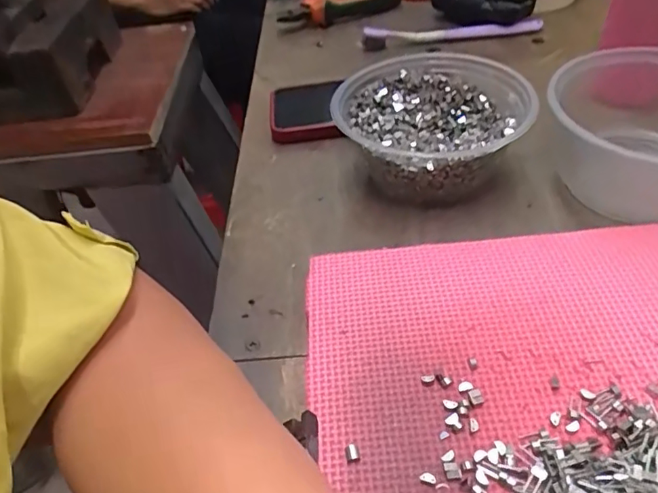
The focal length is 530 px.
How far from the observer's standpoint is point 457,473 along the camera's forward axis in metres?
0.227

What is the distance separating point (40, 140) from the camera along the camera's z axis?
58.2 centimetres

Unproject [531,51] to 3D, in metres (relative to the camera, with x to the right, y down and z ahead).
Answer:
(0.206, -0.199, 0.537)

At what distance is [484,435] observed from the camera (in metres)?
0.238

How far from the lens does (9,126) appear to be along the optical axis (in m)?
0.596

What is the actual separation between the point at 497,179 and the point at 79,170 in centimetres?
46.4

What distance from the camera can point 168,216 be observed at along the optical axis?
653 millimetres

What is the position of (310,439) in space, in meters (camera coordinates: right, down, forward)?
(-0.008, 0.090, 0.244)

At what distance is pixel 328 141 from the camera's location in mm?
451

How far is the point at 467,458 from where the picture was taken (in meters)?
0.231

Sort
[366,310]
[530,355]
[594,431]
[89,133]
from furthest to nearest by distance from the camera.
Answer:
1. [89,133]
2. [366,310]
3. [530,355]
4. [594,431]

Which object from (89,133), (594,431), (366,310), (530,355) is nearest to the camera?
(594,431)

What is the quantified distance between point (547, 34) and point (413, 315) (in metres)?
0.408

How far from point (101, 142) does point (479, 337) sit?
466 mm

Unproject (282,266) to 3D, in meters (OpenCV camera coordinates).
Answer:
(-0.031, 0.013, 0.351)

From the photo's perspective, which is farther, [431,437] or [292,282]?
[292,282]

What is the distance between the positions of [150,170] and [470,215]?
1.273 ft

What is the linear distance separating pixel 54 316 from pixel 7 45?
18.17 inches

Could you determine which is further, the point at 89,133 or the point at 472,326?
the point at 89,133

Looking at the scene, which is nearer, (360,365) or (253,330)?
(360,365)

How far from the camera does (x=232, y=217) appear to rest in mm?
389

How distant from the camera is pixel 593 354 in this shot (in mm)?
262

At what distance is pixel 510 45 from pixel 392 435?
1.514 feet
